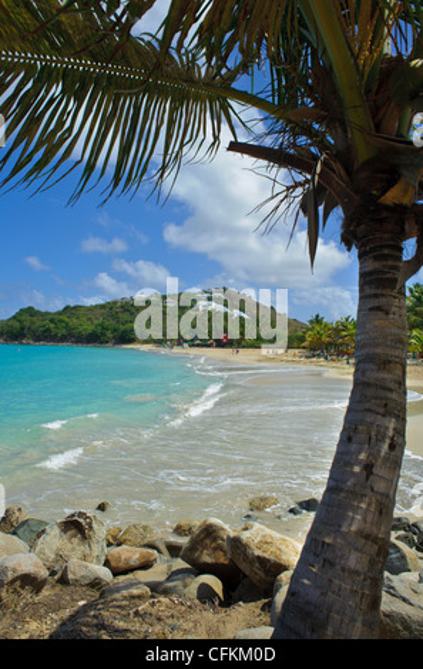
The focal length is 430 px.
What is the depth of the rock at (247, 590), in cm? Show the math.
Endpoints: (233, 595), (264, 594)
Real size ≈ 23.6 cm
Apparent size = √((264 − 233)² + (595 − 594)²) = 31 px
Distance = focal length × real size ÷ apparent size = 430 × 23.6 ÷ 31 = 327.4 cm
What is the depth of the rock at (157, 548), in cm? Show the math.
Endpoints: (143, 544), (171, 558)
Real size ≈ 34.3 cm
Apparent size = √((171 − 143)² + (558 − 544)²) = 31 px
Distance = focal length × real size ÷ apparent size = 430 × 34.3 ÷ 31 = 475.8 cm
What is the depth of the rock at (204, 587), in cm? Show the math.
Endpoints: (184, 591), (223, 591)
Real size ≈ 29.0 cm
Apparent size = 223 − 184 = 39 px
Distance = focal length × real size ÷ apparent size = 430 × 29.0 ÷ 39 = 319.7 cm
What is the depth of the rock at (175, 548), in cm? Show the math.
Endpoints: (164, 544), (185, 544)
Real size ≈ 23.3 cm
Apparent size = 185 − 164 = 21 px
Distance = focal length × real size ÷ apparent size = 430 × 23.3 ÷ 21 = 477.1 cm
